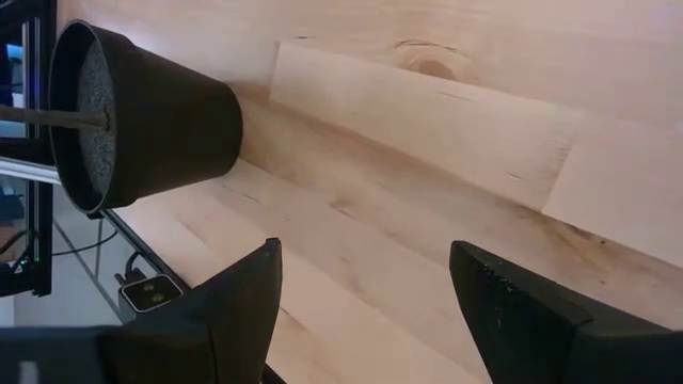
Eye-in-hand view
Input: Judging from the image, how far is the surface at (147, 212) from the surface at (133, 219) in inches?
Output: 1.6 in.
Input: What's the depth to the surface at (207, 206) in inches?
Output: 12.6 in.
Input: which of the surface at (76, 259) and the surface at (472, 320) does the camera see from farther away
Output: The surface at (76, 259).
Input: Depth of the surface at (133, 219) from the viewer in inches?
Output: 16.4 in.
